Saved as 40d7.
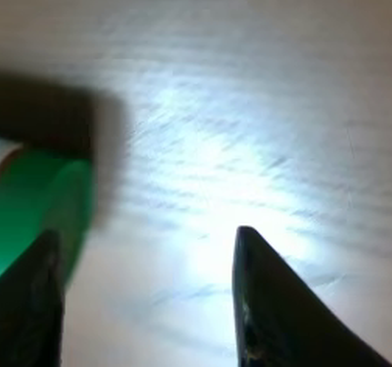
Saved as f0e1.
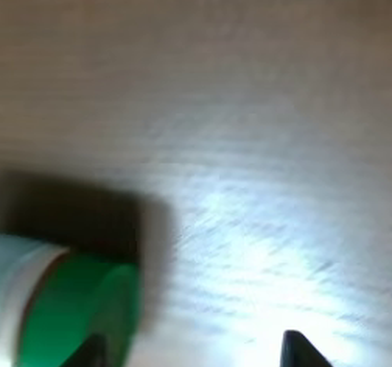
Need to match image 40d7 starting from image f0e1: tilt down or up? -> down
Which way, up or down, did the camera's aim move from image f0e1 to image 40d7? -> down
